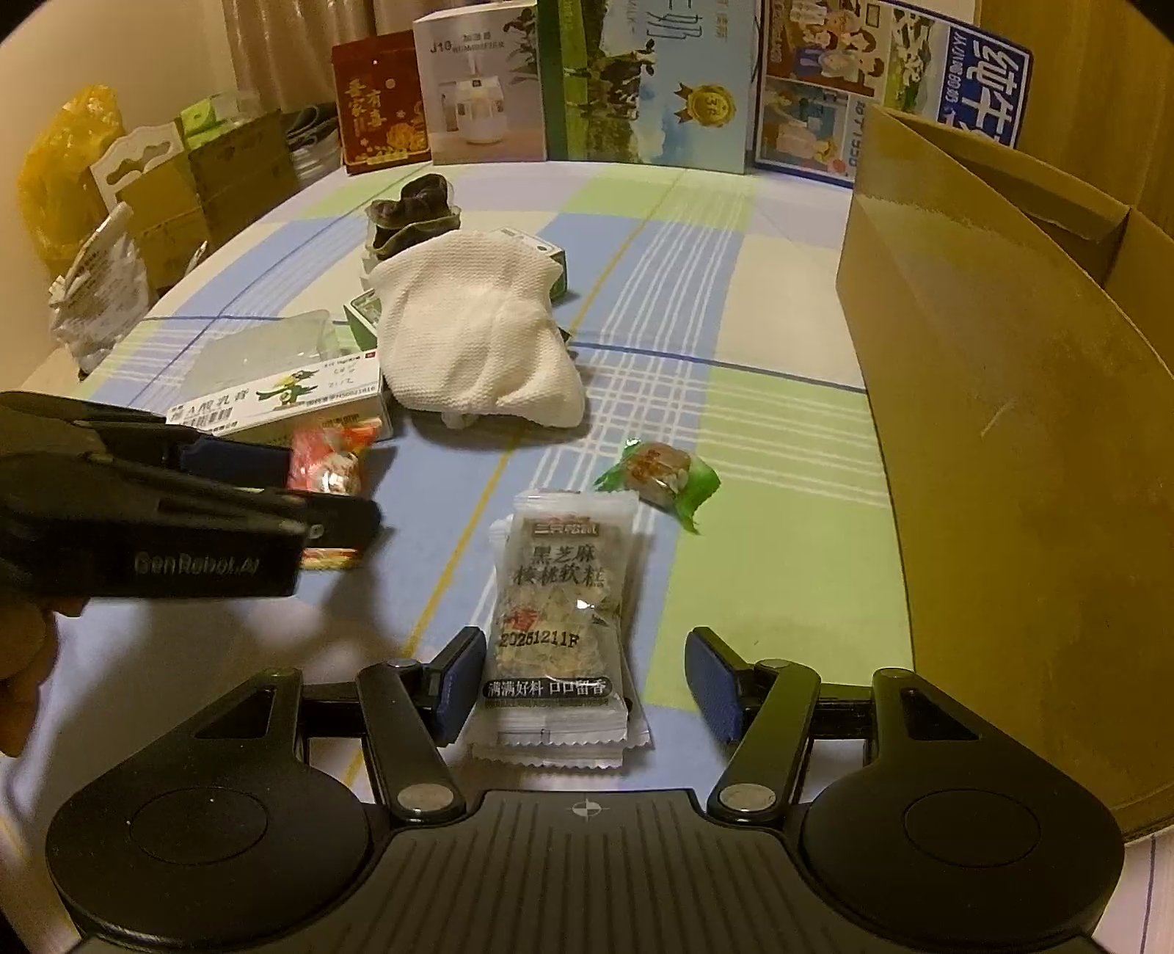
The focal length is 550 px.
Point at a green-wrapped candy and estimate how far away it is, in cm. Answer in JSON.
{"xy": [657, 474], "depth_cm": 19.7}
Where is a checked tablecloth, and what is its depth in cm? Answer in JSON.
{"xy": [771, 309], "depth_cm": 29.0}
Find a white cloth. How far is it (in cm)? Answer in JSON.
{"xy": [478, 331], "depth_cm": 20.5}
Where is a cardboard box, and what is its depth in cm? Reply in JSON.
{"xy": [1028, 412], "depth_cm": 9.8}
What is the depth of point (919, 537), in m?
0.165
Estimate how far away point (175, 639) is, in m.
0.168
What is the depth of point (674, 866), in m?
0.047
